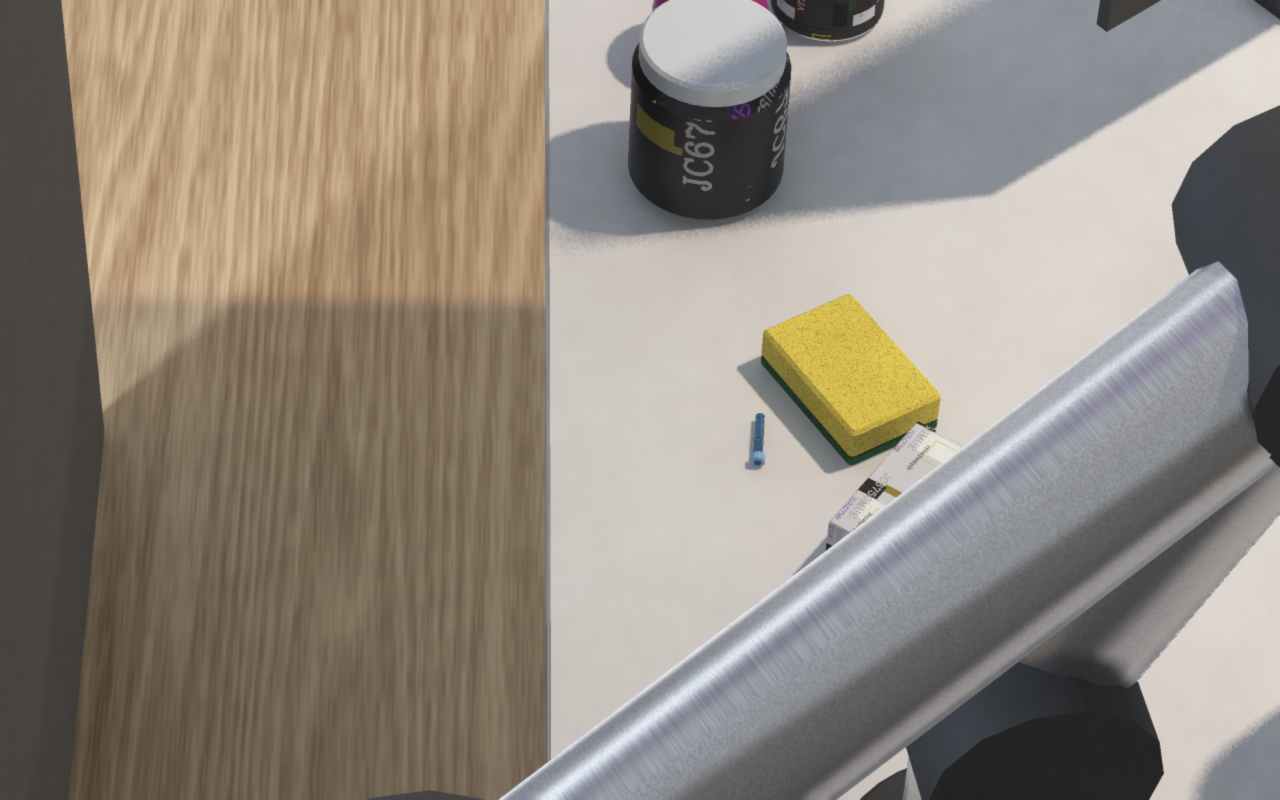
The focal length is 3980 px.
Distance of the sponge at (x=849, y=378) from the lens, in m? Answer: 2.09
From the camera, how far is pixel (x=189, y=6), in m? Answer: 3.35
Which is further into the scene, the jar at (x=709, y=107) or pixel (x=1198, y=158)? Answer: jar at (x=709, y=107)
